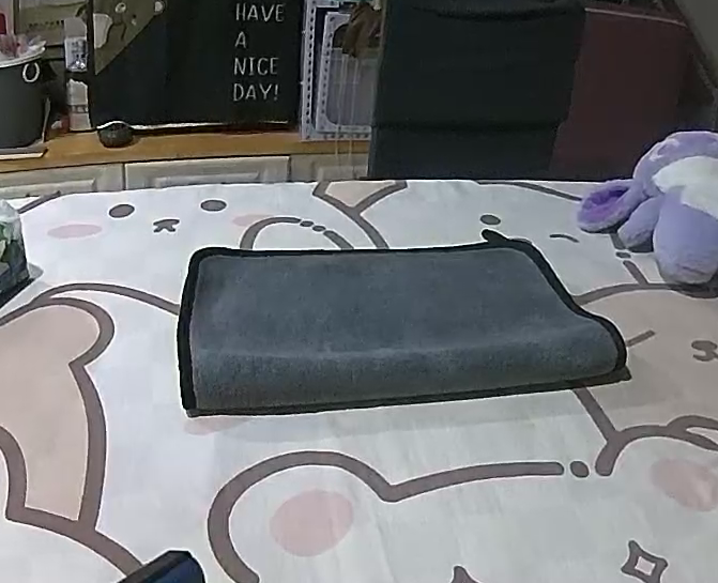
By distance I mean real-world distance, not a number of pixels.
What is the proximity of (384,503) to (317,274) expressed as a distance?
9.43 inches

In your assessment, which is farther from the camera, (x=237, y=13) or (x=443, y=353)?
(x=237, y=13)

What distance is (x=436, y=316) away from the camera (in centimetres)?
58.0

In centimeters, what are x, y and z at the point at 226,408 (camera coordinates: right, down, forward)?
(-8.3, 7.1, 48.8)

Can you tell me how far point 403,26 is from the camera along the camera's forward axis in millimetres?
1318

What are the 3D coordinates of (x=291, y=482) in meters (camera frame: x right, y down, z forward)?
(-0.040, 0.108, 0.445)

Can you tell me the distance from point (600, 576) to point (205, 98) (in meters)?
2.09

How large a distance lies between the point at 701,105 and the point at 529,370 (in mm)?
2260

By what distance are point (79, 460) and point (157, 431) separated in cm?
5.2

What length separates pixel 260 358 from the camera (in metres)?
0.49

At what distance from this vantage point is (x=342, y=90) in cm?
225.2

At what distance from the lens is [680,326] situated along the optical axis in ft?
2.02

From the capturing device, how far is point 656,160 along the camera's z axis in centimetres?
75.4

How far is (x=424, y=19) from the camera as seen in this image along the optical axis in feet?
4.34

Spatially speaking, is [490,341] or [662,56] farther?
[662,56]

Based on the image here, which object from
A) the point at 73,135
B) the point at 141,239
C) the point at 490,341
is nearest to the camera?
the point at 490,341

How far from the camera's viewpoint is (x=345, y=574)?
38.9 cm

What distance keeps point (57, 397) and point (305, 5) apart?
188.0cm

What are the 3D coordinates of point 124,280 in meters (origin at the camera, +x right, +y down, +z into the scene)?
(-0.190, -0.011, 0.629)

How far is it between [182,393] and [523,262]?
0.31 meters

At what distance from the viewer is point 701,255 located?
0.64 metres

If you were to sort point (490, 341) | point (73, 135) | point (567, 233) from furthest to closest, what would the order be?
point (73, 135)
point (567, 233)
point (490, 341)
